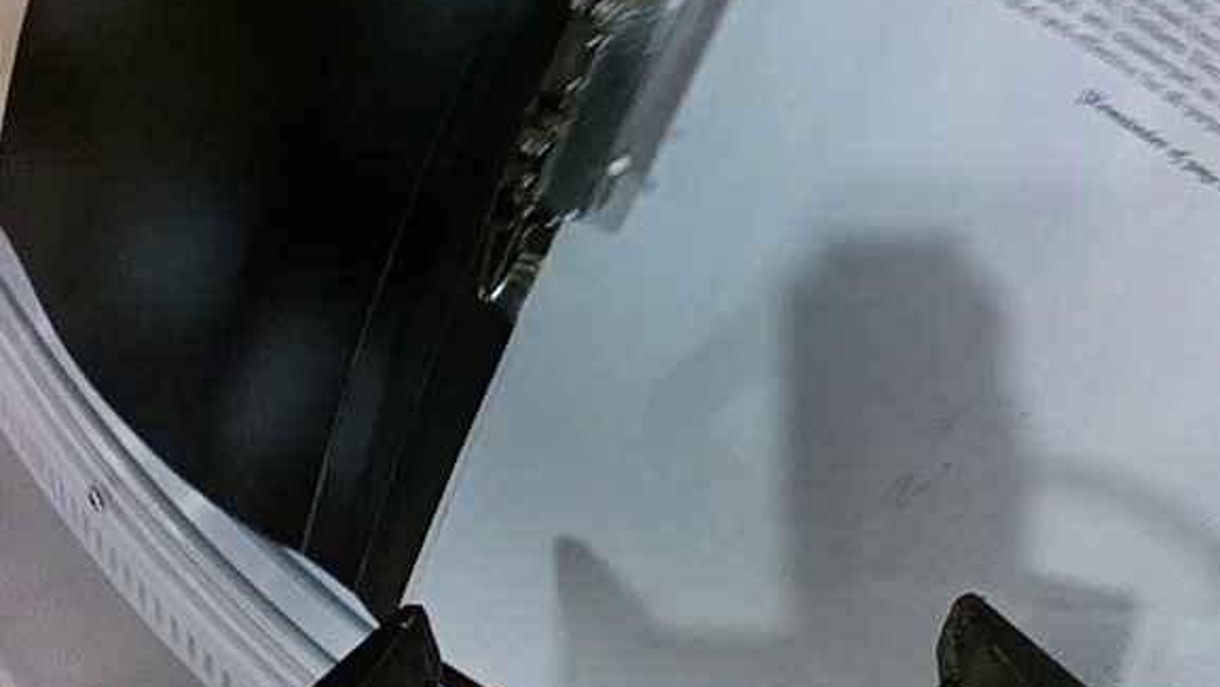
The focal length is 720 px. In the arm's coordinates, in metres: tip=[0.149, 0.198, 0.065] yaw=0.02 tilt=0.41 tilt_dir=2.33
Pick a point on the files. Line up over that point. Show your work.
Files: at (1015, 320)
Going straight down, the gripper lands at: (754, 504)
Error right in the image ≈ 0.049 m
Error up in the image ≈ 0.039 m
Image right, in the arm's axes = (cos(yaw), sin(yaw)) = (cos(0.02), sin(0.02)) = (1.000, 0.020)
Image up, in the arm's axes = (-sin(yaw), cos(yaw)) = (-0.020, 1.000)
Move = error right · image right + error up · image up = 0.049 · (1.000, 0.020) + 0.039 · (-0.020, 1.000) = (0.048, 0.040) m
Goal = tip + move = (0.149, 0.198) + (0.048, 0.040) = (0.197, 0.238) m
Length of the move = √(0.048² + 0.040²) = 0.062 m
Lined up before moving (within 0.02 m)? 0.062 ≥ 0.02, so no
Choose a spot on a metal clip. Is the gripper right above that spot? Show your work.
Metal clip: at (624, 47)
Going straight down, the gripper lands at: (754, 504)
Error right in the image ≈ -0.019 m
Error up in the image ≈ 0.087 m
Image right, in the arm's axes = (cos(yaw), sin(yaw)) = (cos(0.02), sin(0.02)) = (1.000, 0.020)
Image up, in the arm's axes = (-sin(yaw), cos(yaw)) = (-0.020, 1.000)
Move = error right · image right + error up · image up = -0.019 · (1.000, 0.020) + 0.087 · (-0.020, 1.000) = (-0.021, 0.087) m
Goal = tip + move = (0.149, 0.198) + (-0.021, 0.087) = (0.128, 0.285) m
Length of the move = √((-0.021)² + 0.087²) = 0.089 m
Lined up (within 0.02 m)? 0.089 ≥ 0.02, so no
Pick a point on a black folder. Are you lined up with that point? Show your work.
Black folder: at (235, 87)
Going straight down, the gripper lands at: (754, 504)
Error right in the image ≈ -0.140 m
Error up in the image ≈ 0.096 m
Image right, in the arm's axes = (cos(yaw), sin(yaw)) = (cos(0.02), sin(0.02)) = (1.000, 0.020)
Image up, in the arm's axes = (-sin(yaw), cos(yaw)) = (-0.020, 1.000)
Move = error right · image right + error up · image up = -0.140 · (1.000, 0.020) + 0.096 · (-0.020, 1.000) = (-0.142, 0.093) m
Goal = tip + move = (0.149, 0.198) + (-0.142, 0.093) = (0.007, 0.291) m
Length of the move = √((-0.142)² + 0.093²) = 0.170 m
Lined up (within 0.02 m)? 0.170 ≥ 0.02, so no
